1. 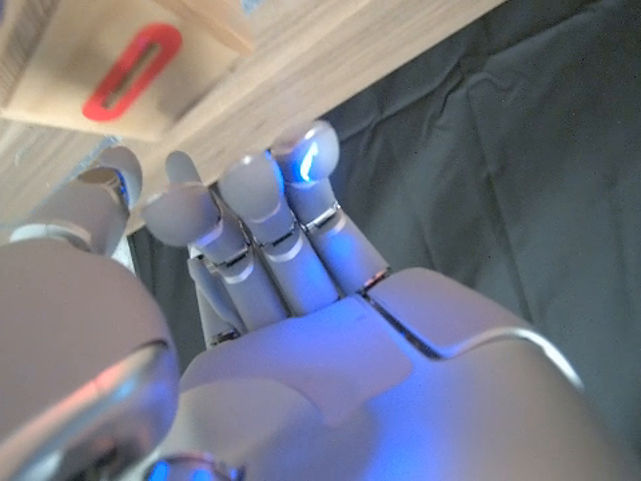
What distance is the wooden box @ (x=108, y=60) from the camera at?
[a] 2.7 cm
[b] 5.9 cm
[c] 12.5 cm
[c] 12.5 cm
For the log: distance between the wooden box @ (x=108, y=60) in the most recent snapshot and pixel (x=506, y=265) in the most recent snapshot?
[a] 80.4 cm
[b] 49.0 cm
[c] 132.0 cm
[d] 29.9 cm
[b] 49.0 cm
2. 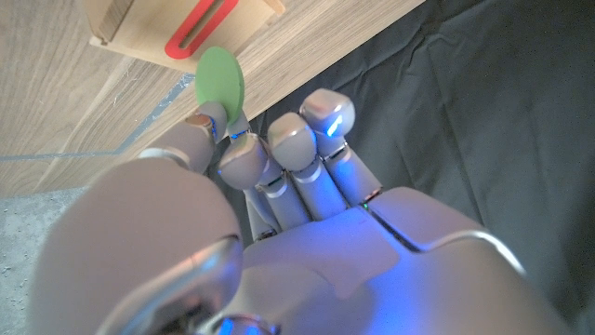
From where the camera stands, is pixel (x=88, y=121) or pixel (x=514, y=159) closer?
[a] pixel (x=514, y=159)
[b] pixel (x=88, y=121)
[b] pixel (x=88, y=121)
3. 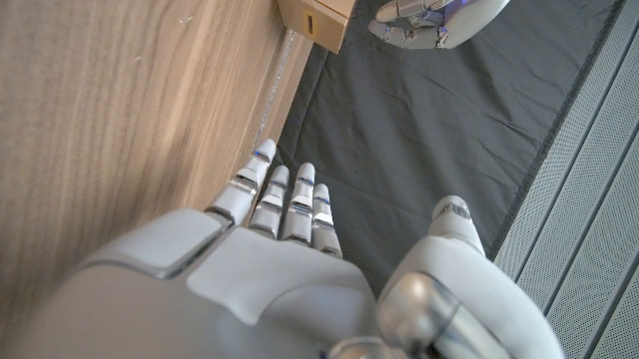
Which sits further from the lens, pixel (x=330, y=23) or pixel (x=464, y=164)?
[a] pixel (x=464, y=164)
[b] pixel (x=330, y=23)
[a] pixel (x=464, y=164)
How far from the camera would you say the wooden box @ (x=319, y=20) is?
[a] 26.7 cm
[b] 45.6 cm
[a] 26.7 cm
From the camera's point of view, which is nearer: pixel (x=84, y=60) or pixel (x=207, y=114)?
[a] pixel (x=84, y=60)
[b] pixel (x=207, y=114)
[a] pixel (x=84, y=60)
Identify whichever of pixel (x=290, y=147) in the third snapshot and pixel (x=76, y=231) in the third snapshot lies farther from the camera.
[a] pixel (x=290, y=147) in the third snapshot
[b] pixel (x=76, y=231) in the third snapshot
[a] pixel (x=290, y=147) in the third snapshot
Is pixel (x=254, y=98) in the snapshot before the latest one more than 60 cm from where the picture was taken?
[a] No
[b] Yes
[a] No
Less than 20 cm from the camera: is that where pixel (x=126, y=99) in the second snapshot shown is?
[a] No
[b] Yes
[a] No
